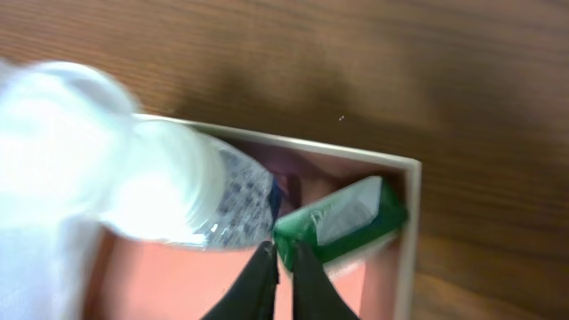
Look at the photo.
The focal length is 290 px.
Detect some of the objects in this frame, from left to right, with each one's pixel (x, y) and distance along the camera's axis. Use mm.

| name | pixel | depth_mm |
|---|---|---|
| blue white packet | [246, 213] | 113 |
| green plastic packet | [353, 222] | 116 |

